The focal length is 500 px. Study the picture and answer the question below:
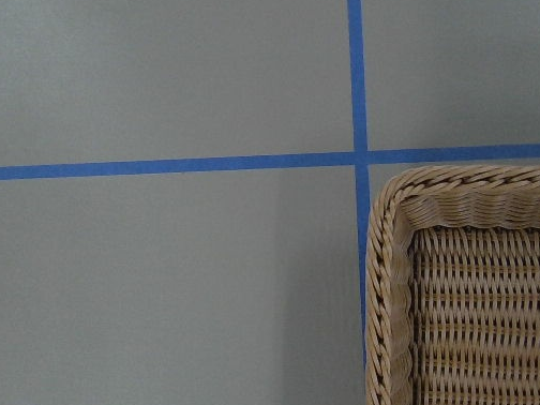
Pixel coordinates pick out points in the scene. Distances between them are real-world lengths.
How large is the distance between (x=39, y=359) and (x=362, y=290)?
25.5 centimetres

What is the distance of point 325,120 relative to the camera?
38.2 cm

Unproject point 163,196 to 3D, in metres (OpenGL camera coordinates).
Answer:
(-0.083, 0.005, -0.385)

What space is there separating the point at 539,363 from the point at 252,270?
0.211 m

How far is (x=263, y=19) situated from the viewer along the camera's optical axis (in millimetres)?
391

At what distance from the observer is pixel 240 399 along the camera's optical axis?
1.209ft

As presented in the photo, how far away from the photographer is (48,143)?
39.4 cm

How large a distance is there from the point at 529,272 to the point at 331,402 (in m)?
0.169

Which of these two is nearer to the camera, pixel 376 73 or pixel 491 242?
pixel 491 242

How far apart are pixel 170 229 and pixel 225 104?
0.347 feet

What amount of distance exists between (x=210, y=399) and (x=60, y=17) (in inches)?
12.71

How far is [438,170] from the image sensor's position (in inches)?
12.14

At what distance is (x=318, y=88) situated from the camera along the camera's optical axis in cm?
38.4

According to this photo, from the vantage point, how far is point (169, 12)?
39.6 centimetres

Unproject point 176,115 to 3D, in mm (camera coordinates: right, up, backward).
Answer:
(-73, 68, -389)

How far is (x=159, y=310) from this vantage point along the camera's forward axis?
37.8 centimetres

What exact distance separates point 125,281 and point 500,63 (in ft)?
1.079

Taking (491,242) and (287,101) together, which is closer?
(491,242)

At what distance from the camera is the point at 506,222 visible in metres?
0.344

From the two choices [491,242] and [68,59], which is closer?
[491,242]

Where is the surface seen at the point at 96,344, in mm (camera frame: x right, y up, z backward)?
(-133, -110, -379)
